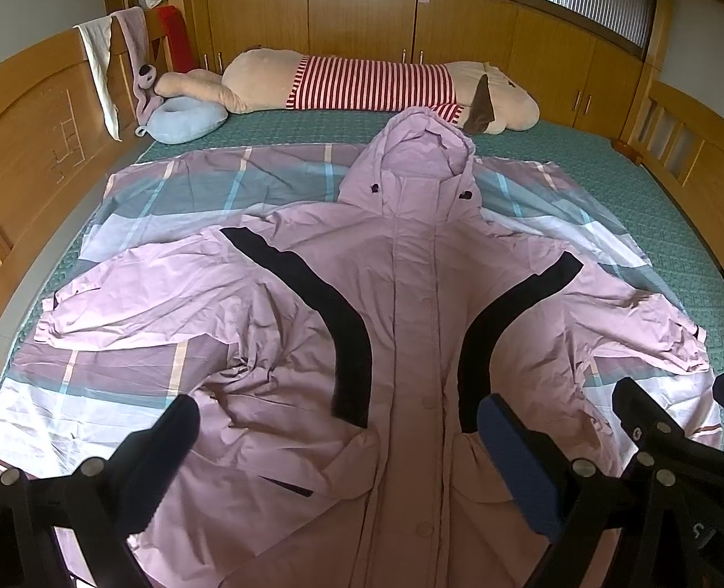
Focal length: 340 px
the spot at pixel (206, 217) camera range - 61.9 cm
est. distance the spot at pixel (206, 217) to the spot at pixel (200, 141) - 40.7 cm
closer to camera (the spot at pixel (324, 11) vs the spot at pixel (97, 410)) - The spot at pixel (97, 410)
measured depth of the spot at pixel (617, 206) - 79.3 cm
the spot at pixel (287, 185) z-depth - 69.6 cm
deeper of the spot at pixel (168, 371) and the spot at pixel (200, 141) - The spot at pixel (200, 141)
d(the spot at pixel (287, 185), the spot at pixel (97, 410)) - 56.8 cm
